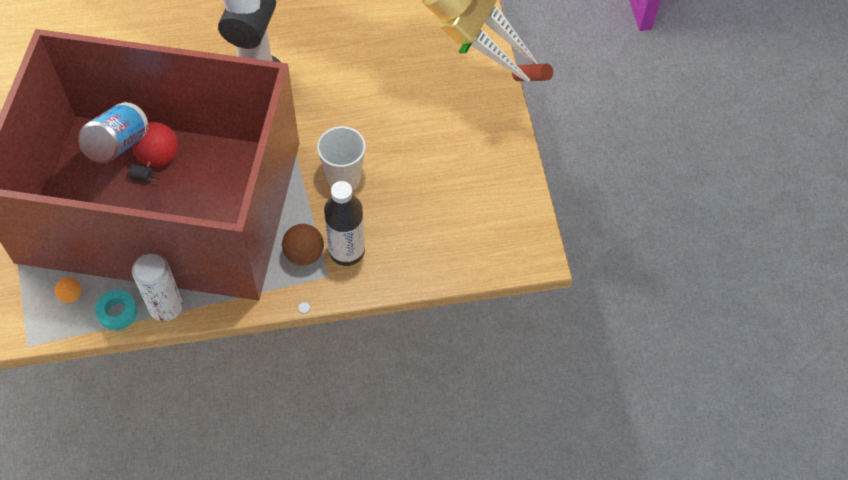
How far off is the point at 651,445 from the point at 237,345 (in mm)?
895

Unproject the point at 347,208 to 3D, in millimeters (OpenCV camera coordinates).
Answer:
(-114, -47, 1688)

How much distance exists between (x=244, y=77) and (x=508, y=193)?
471mm

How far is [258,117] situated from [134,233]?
0.321 metres

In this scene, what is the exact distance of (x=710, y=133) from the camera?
272.3 centimetres

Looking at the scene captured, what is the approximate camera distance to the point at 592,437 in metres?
2.348

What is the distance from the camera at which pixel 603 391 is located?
7.865 feet

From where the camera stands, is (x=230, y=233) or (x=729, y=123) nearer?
(x=230, y=233)

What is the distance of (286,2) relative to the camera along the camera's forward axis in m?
2.080

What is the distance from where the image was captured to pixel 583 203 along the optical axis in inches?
103.21

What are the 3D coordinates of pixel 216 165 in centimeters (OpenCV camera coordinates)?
(-34.7, -12.5, 190.3)

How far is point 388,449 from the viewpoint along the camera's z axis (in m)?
2.328

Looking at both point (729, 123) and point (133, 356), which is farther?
point (729, 123)

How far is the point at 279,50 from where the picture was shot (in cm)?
202.6

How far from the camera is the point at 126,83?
1835 mm

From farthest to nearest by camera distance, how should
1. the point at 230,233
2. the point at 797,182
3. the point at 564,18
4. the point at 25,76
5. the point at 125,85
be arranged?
the point at 564,18 > the point at 797,182 > the point at 125,85 > the point at 25,76 > the point at 230,233

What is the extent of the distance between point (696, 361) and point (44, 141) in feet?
4.600
